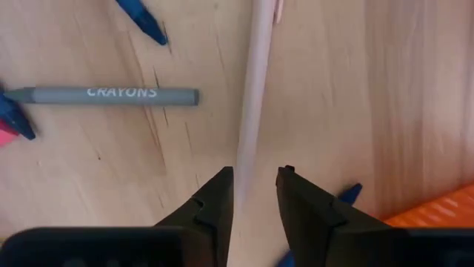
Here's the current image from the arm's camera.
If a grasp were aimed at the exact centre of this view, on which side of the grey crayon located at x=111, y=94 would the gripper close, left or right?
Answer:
right
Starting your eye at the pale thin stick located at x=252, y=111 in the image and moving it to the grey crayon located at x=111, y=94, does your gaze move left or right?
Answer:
left
